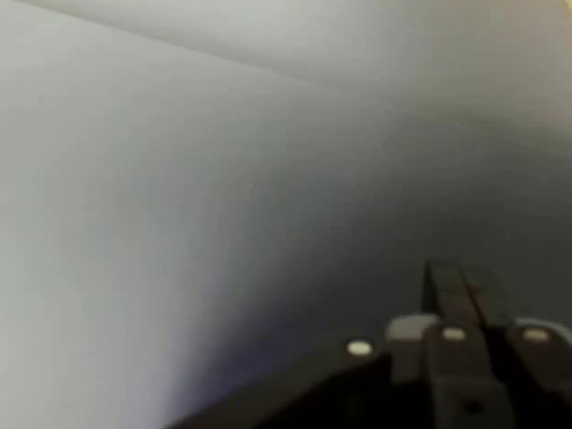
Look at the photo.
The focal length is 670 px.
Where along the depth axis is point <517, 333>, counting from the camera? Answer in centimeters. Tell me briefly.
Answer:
The range from the camera to point <517, 333> is 14 centimeters.
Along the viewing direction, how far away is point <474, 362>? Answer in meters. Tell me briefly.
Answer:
Point <474, 362> lies at roughly 0.12 meters from the camera.
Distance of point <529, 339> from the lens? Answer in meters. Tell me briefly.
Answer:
The z-distance from the camera to point <529, 339> is 0.13 meters.
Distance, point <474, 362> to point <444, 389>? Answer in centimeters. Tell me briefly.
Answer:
In the real scene, point <474, 362> and point <444, 389> are separated by 2 centimeters, point to point.
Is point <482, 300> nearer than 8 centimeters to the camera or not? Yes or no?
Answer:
no
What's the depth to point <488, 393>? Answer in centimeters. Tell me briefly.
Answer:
Point <488, 393> sits 10 centimeters from the camera.
